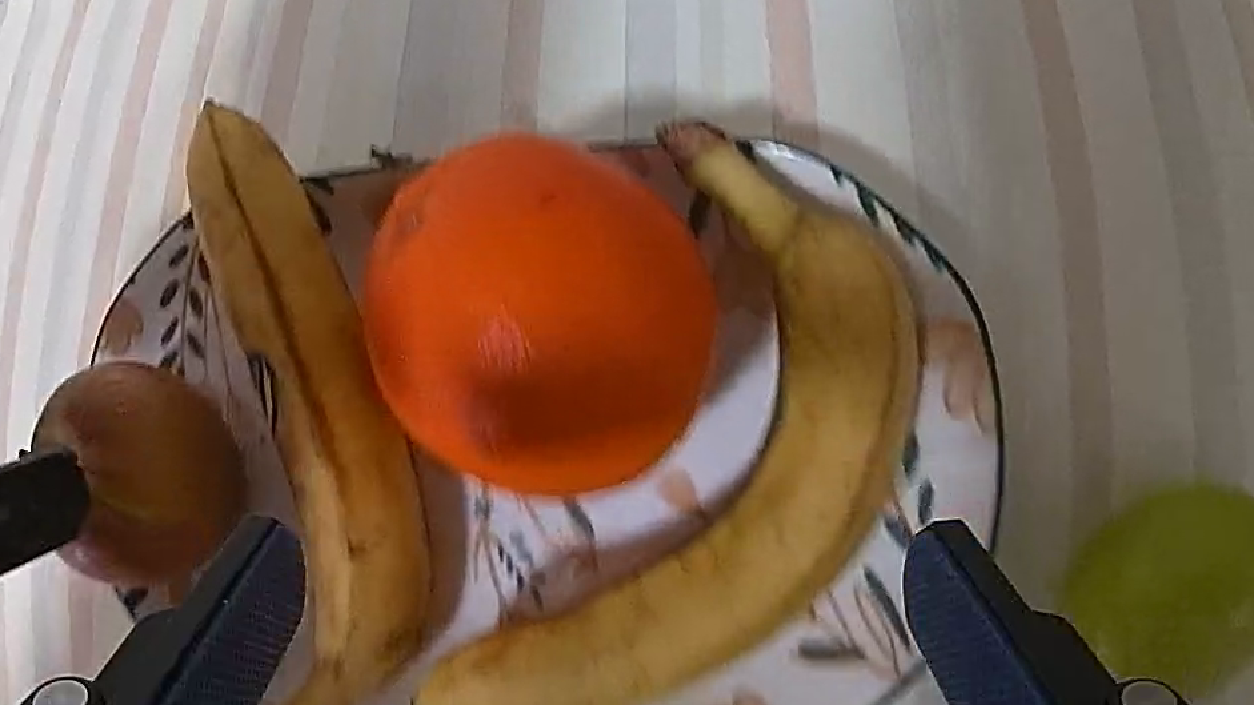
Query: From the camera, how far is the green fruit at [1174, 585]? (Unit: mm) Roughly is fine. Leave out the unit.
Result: 143
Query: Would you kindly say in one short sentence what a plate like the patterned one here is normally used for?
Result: It is normally used for serving or holding food.
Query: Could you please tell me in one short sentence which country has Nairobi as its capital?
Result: Nairobi is the capital of Kenya.
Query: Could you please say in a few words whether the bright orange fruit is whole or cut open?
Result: It is whole.
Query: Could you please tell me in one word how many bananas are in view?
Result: Two
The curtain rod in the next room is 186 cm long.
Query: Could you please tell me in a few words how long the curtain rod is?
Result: 186 cm
